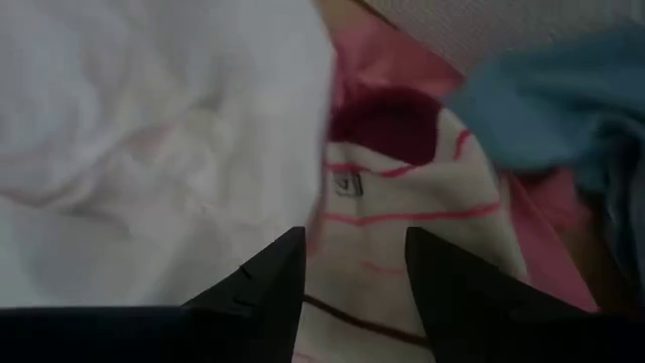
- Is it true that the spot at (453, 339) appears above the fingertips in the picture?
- No.
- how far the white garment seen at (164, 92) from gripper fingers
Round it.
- The gap from the gripper tips to the white garment seen at (164, 92) is around 10 cm.
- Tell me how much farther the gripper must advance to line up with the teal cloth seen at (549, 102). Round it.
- The fingertips would come level with the teal cloth after a forward move of 2 cm.
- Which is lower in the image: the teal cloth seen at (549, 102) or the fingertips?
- In the image, the fingertips appear lower than the teal cloth seen at (549, 102).
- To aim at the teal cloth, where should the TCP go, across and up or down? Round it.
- Getting the TCP in line with the teal cloth takes 7 cm to the right and 4 cm up.
